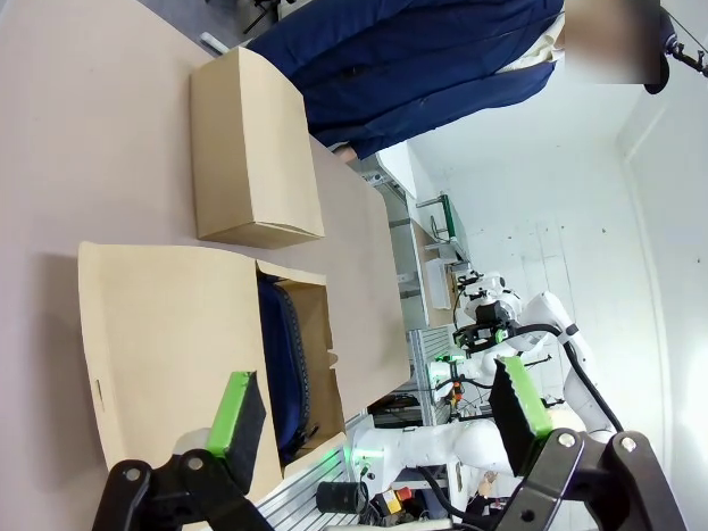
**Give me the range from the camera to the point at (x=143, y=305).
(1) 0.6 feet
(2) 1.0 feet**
(2) 1.0 feet

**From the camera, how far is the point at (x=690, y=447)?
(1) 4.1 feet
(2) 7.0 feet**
(2) 7.0 feet

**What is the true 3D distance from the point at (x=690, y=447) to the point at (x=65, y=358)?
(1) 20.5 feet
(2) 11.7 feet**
(2) 11.7 feet

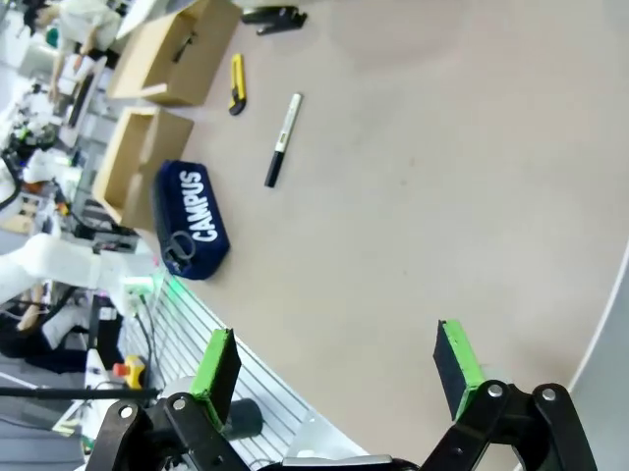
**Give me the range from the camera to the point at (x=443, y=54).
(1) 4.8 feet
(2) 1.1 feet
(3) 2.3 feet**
(2) 1.1 feet

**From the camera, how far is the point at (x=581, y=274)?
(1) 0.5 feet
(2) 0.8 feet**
(2) 0.8 feet

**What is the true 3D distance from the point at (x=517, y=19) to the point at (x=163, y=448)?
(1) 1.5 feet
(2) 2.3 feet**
(1) 1.5 feet

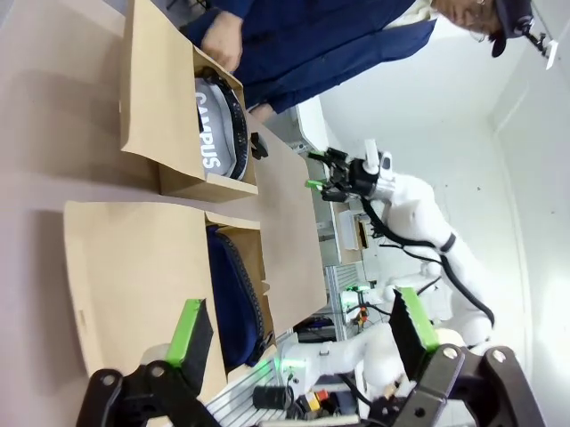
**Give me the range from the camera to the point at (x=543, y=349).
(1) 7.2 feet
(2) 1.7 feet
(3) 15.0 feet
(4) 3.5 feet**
(1) 7.2 feet

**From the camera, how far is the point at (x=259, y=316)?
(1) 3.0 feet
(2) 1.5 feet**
(2) 1.5 feet

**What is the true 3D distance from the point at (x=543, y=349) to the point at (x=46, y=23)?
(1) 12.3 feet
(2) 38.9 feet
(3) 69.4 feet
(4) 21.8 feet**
(1) 12.3 feet

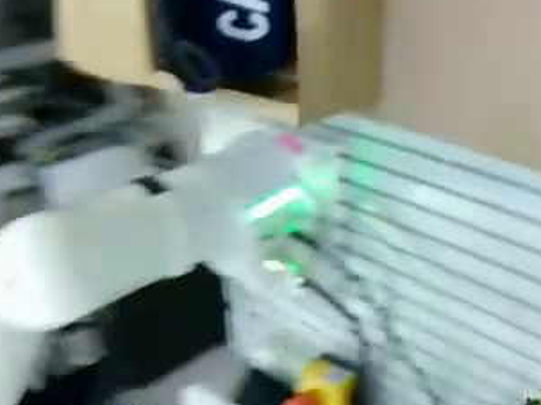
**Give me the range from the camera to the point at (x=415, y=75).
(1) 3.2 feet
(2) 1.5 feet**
(2) 1.5 feet

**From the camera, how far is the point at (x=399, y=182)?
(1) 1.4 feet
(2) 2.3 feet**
(2) 2.3 feet

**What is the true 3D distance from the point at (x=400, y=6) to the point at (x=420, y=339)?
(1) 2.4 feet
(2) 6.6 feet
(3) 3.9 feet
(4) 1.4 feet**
(4) 1.4 feet

